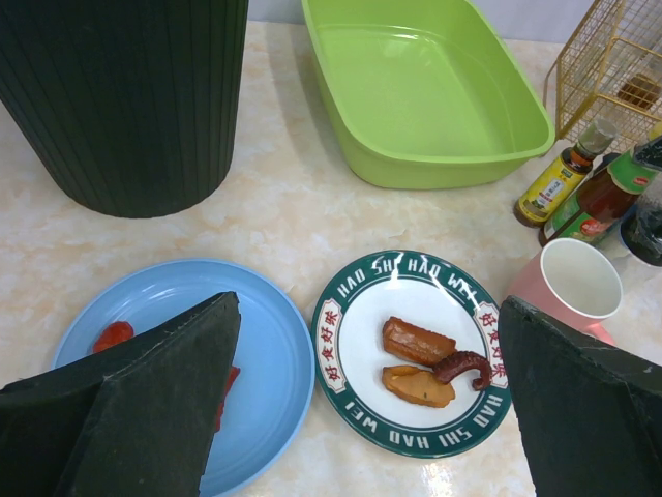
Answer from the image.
- The kitchen counter at x=332, y=206 further away than the pink cup at x=566, y=280? (yes/no)
- yes
- Along the viewing direction, how far away is point x=414, y=42, in cm?
- 71 centimeters
- Tell me which of the green-rimmed plate at x=327, y=342 and point x=548, y=124 is more distant from the lens.
- point x=548, y=124
- What distance separates point x=537, y=196 from the camera, in cm?
- 51 centimeters
- Camera-wise, the dark sauce bottle at x=600, y=202 or point x=650, y=288, which is closer?
- the dark sauce bottle at x=600, y=202
- Could you estimate how far the blue plate at x=275, y=352 is from the camera, in cm?
- 40 centimeters
